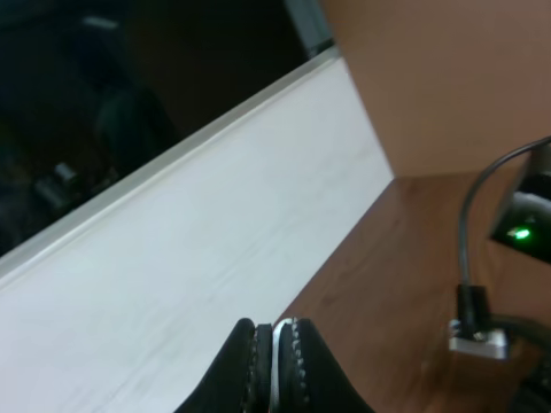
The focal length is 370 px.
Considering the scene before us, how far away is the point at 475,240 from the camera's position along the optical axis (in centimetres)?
67.0

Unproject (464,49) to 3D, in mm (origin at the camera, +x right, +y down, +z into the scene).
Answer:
(376, -312, 736)

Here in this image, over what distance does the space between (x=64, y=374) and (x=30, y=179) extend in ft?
1.134

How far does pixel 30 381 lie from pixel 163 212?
0.279 m

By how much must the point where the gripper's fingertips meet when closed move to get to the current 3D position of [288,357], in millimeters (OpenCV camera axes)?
(3, -2, -17)

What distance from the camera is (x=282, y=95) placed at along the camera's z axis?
780 millimetres

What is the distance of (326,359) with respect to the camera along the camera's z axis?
7.1 centimetres

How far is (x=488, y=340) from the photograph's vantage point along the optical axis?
0.268 metres

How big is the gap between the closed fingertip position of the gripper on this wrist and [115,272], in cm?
50.7

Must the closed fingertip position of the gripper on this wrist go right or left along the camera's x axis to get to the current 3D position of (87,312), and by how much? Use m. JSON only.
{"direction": "left", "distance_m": 0.259}

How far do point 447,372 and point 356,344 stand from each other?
5.73 inches

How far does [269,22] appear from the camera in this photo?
924 mm

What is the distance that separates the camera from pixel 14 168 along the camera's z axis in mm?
637

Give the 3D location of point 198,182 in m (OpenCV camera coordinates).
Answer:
(-0.132, -0.040, 0.637)

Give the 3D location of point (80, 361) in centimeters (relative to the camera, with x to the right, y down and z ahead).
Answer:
(-26.6, 21.2, 50.5)

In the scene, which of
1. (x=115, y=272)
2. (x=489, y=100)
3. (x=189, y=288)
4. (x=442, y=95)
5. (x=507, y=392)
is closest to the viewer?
(x=507, y=392)

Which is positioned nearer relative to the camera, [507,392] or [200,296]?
[507,392]

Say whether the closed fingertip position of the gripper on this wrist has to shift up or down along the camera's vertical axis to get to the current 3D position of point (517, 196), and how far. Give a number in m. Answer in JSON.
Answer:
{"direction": "up", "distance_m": 0.040}

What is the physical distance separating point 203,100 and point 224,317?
1.594 feet

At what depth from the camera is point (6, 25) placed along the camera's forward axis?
2.134 feet

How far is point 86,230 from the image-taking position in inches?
20.41

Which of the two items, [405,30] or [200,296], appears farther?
[405,30]

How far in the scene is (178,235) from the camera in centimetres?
60.8

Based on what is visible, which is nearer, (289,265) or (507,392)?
(507,392)

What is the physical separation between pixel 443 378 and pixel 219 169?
46.9 cm

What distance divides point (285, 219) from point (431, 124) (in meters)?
0.422

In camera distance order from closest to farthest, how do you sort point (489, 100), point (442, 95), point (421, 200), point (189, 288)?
point (189, 288), point (489, 100), point (442, 95), point (421, 200)
